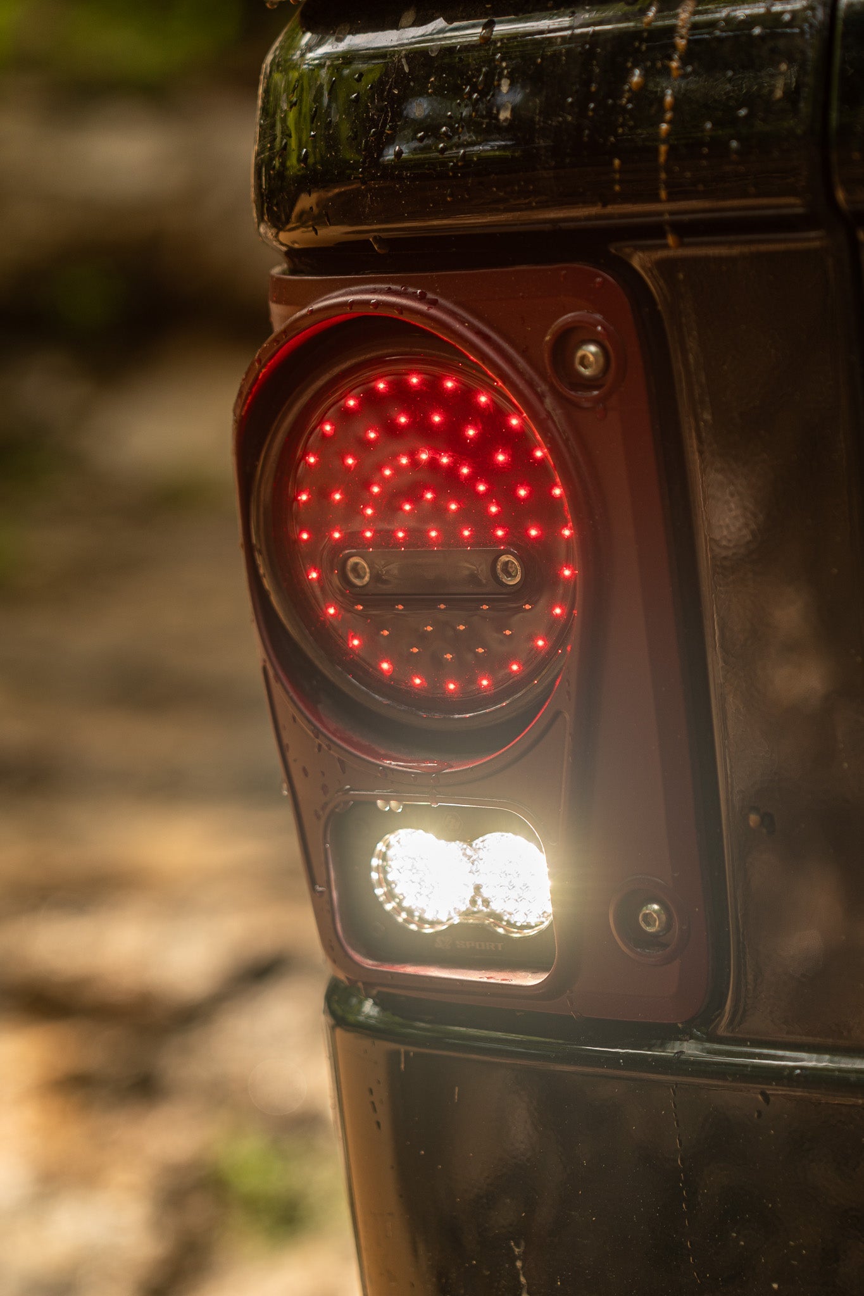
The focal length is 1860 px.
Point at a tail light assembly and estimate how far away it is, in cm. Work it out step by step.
Location: (476, 640)
Edges: (413, 278), (548, 1009)
Size in pixels = sqrt((548 - 413)^2 + (1009 - 278)^2) = 743 px
True size ≈ 24.2 cm
Depth = focal length * true size / size in pixels = 1860 * 24.2 / 743 = 60.6 cm
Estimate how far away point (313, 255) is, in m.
0.613
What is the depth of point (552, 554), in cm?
59.0
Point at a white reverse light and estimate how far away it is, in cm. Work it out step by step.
Location: (463, 881)
Edges: (372, 870), (548, 892)
Size in pixels = sqrt((548 - 372)^2 + (892 - 870)^2) = 177 px
True size ≈ 6.0 cm
Depth = focal length * true size / size in pixels = 1860 * 6.0 / 177 = 63.1 cm
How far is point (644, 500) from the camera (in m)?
0.568
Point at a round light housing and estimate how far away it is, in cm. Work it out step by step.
Location: (420, 536)
Edges: (347, 376), (497, 705)
Size in pixels = sqrt((497 - 347)^2 + (705 - 376)^2) = 362 px
True size ≈ 11.8 cm
Depth = focal length * true size / size in pixels = 1860 * 11.8 / 362 = 60.6 cm
